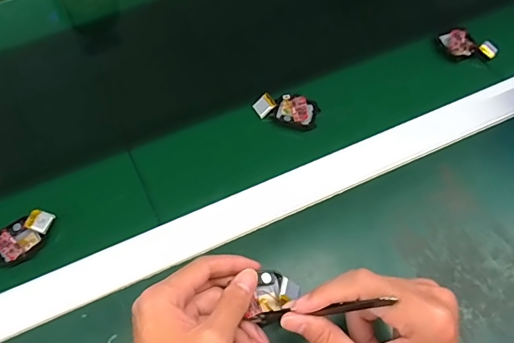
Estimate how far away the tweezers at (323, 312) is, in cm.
30.0
